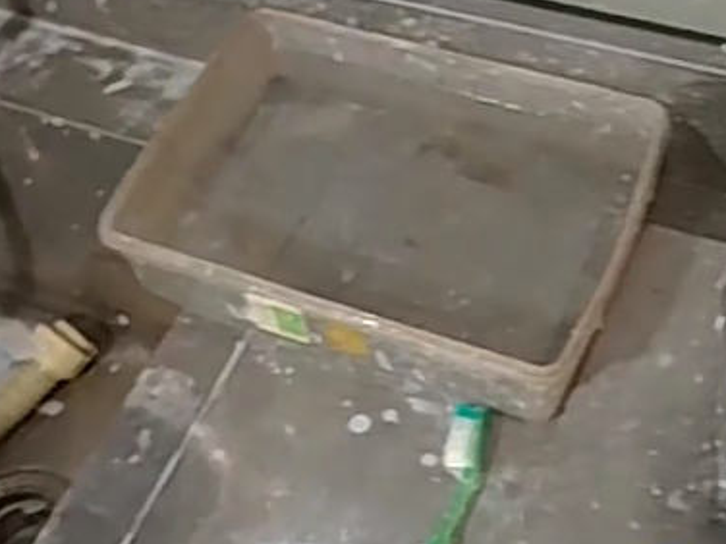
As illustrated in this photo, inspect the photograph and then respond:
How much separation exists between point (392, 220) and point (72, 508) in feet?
0.775

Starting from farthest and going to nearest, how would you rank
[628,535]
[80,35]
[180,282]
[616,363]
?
1. [80,35]
2. [180,282]
3. [616,363]
4. [628,535]

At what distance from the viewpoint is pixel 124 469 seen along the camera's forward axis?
59.5 centimetres

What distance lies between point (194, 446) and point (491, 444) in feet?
0.525

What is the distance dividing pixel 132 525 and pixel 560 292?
26.1 cm

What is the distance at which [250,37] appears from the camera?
2.287ft

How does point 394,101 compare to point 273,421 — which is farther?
point 394,101

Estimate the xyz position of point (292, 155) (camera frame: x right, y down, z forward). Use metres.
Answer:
(-0.043, -0.072, 0.695)

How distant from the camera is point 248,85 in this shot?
0.699 meters

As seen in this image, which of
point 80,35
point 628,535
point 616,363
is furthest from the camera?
point 80,35

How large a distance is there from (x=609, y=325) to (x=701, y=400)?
0.066 m

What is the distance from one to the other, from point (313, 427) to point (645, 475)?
0.584 ft

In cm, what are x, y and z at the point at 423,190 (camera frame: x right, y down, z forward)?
(3.6, -4.9, 66.4)

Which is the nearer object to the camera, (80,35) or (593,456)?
(593,456)

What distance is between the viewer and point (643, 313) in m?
0.592

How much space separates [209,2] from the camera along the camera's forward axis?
0.714 meters

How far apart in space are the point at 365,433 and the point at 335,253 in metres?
0.107

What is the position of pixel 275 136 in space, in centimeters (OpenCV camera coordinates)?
(-5.4, -8.5, 70.3)

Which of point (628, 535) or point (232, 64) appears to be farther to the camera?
point (232, 64)

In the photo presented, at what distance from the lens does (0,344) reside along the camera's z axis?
3.282 ft

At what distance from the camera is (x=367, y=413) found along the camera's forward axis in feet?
1.972

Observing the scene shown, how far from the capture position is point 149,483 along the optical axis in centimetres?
59.4

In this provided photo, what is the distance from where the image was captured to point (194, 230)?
2.215 ft
